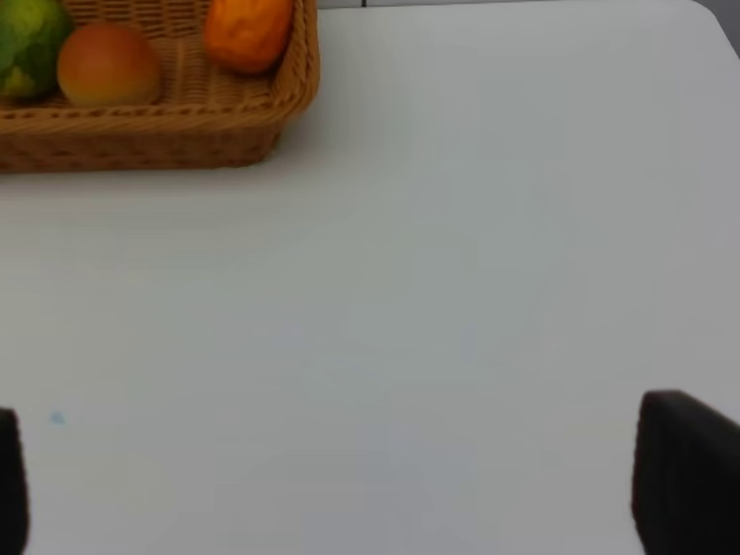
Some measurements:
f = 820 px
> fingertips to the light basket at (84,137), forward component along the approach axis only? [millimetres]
In the pointing direction, the distance still to close between the jaws and the light basket at (84,137) is 390 mm.
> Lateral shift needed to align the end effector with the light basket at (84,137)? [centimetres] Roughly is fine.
The TCP must translate sideways to align with the light basket at (84,137), by 13 cm to the left.
